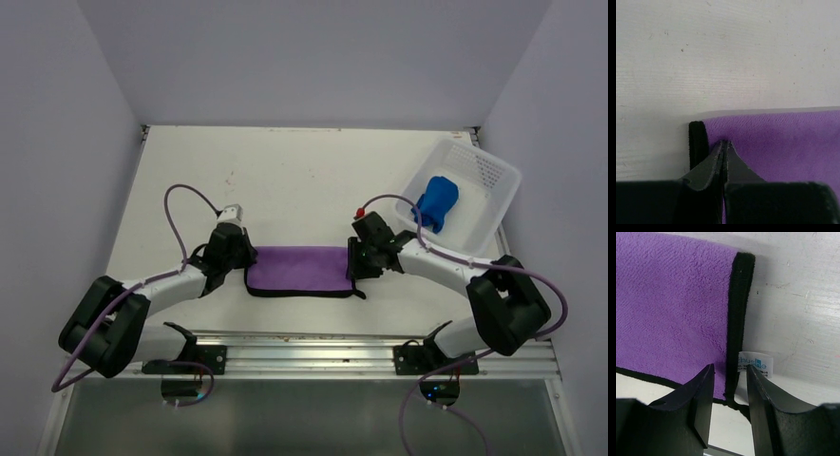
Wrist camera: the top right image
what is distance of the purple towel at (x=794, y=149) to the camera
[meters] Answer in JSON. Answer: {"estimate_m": 0.183}
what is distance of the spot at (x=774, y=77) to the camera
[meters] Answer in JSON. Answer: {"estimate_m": 0.187}
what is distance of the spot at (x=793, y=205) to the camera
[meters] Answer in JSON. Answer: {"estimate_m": 0.030}
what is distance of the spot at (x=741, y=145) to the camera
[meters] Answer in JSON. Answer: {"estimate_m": 0.165}
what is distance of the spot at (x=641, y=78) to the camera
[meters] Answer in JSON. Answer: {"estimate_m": 0.147}
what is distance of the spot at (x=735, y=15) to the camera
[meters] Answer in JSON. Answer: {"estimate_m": 0.172}
